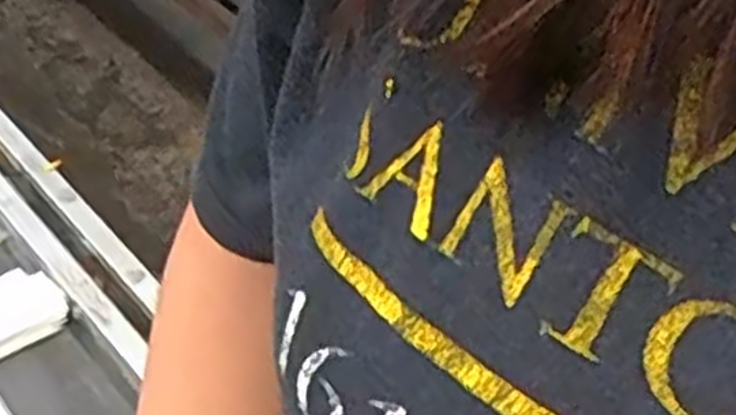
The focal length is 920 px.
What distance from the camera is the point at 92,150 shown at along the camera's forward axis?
191.6 cm

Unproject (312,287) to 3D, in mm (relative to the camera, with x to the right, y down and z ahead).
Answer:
(-15, 22, 250)

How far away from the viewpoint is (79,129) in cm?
212.2

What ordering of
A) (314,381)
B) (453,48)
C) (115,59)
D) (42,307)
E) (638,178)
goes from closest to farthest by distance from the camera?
1. (638,178)
2. (453,48)
3. (314,381)
4. (42,307)
5. (115,59)

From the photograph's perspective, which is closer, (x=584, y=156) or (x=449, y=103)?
(x=584, y=156)

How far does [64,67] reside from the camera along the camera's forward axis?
219.7 centimetres

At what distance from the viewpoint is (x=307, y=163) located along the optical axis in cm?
27.7

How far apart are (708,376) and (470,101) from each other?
7.9 cm

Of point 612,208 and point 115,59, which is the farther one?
point 115,59

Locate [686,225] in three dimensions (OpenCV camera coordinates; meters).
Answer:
(0.065, 0.004, 0.187)

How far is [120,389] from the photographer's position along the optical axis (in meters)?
0.58

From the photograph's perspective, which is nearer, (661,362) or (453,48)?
(661,362)

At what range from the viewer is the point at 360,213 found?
233 millimetres

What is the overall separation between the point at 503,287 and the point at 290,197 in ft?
0.31

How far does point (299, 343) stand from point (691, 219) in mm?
116

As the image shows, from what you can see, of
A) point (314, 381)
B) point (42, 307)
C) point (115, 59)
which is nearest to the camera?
point (314, 381)

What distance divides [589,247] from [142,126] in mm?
1917

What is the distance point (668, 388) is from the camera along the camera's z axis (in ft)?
0.63

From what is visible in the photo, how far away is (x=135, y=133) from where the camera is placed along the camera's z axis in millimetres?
2005

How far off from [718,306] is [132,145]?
6.149 feet

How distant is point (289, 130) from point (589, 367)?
124 millimetres

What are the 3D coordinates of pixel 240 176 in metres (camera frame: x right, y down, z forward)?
(-0.050, -0.012, 0.367)

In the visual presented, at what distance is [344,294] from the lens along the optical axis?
0.24 metres
